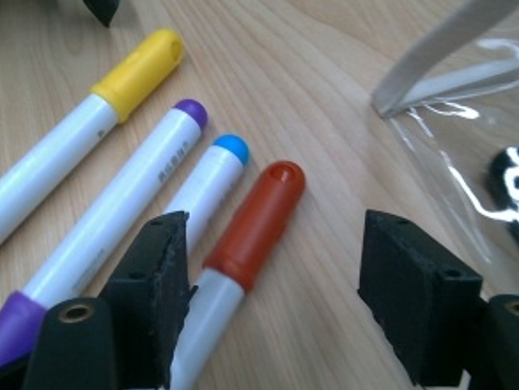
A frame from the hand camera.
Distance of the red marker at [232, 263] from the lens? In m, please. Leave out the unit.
0.11
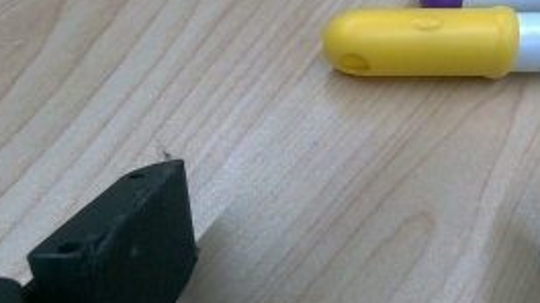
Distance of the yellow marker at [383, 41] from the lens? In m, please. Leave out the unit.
0.11
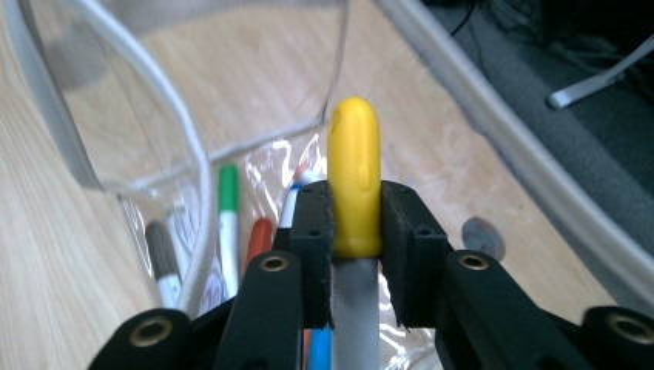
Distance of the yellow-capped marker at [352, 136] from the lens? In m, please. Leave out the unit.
0.10
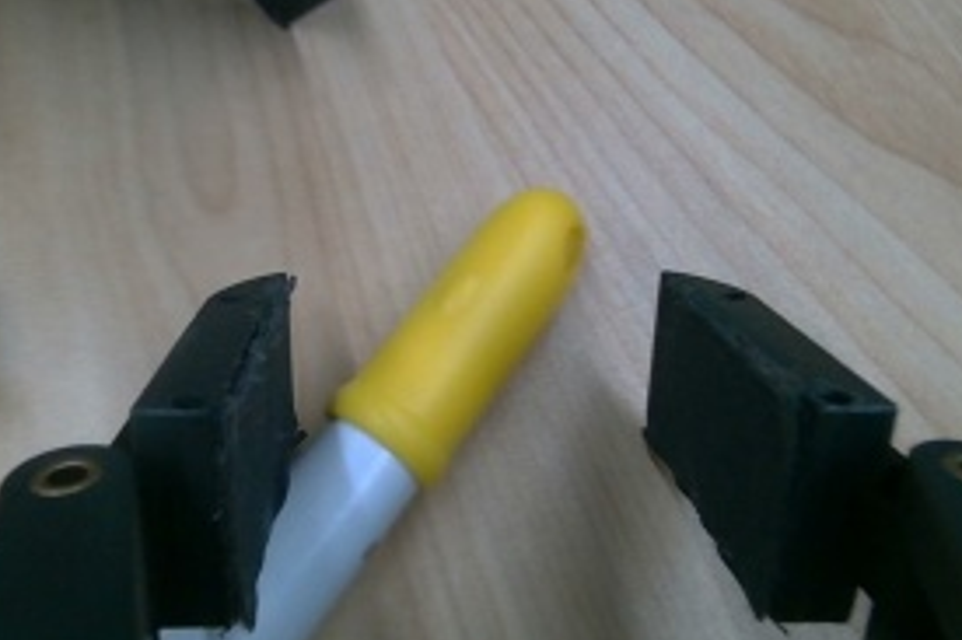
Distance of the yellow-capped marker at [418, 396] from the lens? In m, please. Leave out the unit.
0.09
